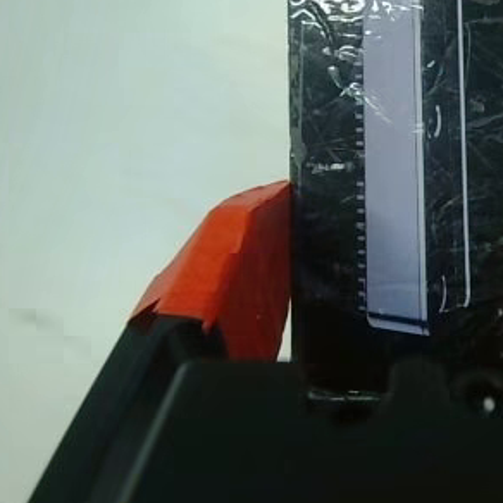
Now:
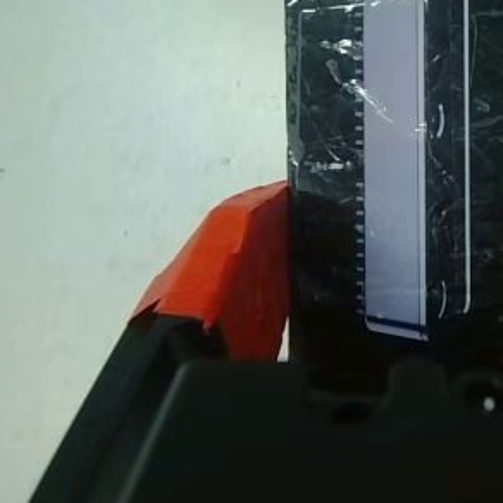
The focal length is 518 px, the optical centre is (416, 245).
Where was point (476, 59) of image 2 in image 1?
moved
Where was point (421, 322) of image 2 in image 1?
moved
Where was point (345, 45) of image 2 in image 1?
moved
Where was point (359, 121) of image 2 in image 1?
moved
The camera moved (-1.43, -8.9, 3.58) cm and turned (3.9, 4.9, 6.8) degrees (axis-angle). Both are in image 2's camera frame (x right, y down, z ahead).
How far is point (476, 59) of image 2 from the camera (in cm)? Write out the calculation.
In image 1: it moved, so can't triangulate
Depth ≈ 11.0 cm
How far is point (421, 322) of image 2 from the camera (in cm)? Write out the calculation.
In image 1: it moved, so can't triangulate
Depth ≈ 11.2 cm
